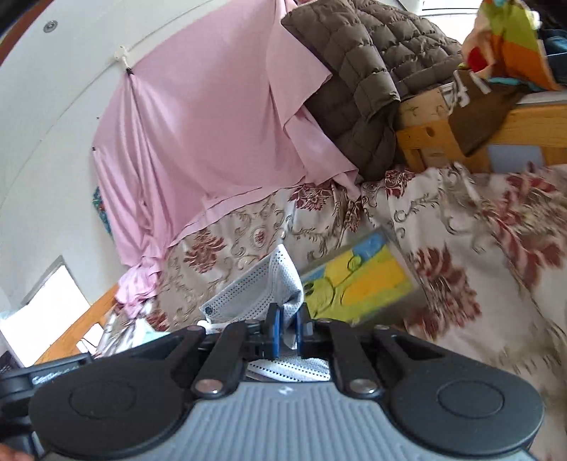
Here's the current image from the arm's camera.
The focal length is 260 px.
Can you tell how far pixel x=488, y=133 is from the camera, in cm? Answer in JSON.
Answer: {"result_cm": 30.5}
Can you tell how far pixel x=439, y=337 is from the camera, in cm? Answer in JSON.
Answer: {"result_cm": 26.1}
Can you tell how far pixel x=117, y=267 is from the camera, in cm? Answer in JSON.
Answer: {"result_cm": 128.0}
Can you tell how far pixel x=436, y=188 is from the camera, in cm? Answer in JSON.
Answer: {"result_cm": 42.4}
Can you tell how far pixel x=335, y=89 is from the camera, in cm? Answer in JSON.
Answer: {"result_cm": 68.0}
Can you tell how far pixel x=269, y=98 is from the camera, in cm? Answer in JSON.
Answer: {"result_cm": 99.5}
